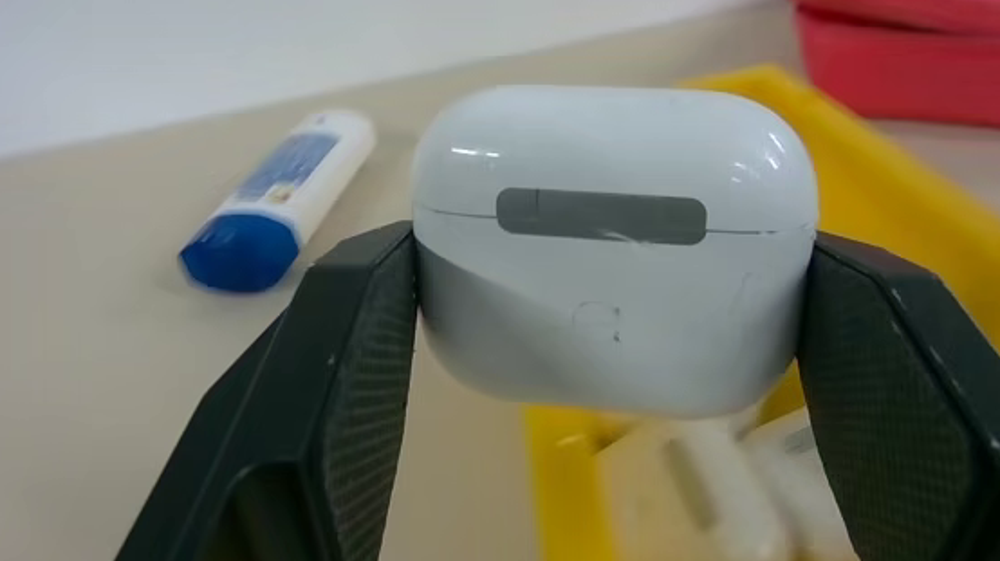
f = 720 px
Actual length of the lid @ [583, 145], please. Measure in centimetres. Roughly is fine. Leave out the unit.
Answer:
5
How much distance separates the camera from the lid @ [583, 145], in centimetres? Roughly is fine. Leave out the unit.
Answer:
9
